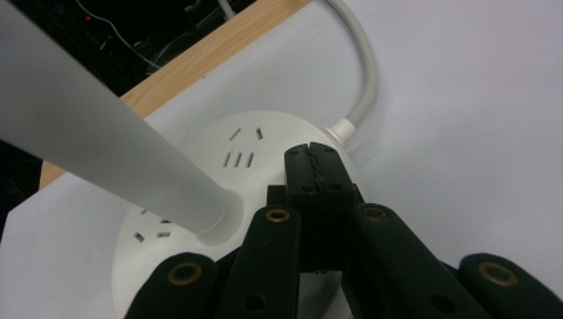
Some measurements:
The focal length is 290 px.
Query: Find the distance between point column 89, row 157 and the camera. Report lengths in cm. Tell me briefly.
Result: From the lens, point column 89, row 157 is about 7.0 cm away.
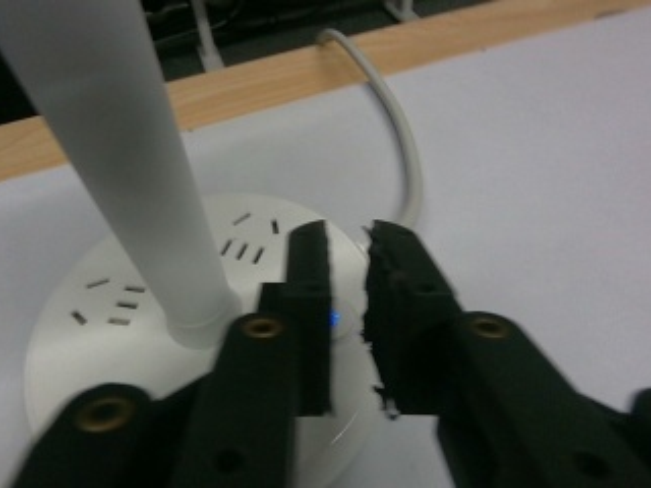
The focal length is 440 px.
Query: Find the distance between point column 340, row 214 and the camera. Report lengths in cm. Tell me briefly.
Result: From the lens, point column 340, row 214 is about 20.7 cm away.
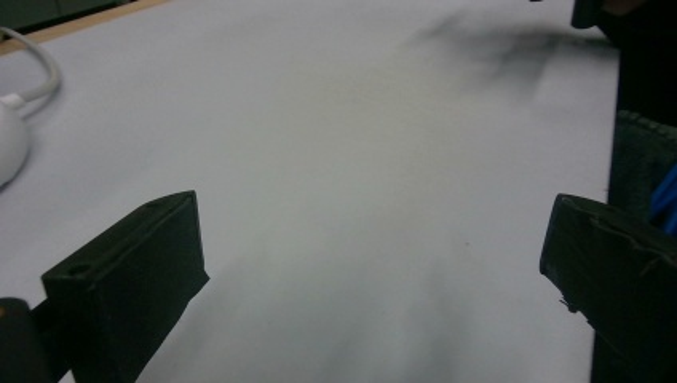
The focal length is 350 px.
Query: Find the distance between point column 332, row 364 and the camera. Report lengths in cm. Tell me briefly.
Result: From the lens, point column 332, row 364 is about 14.1 cm away.
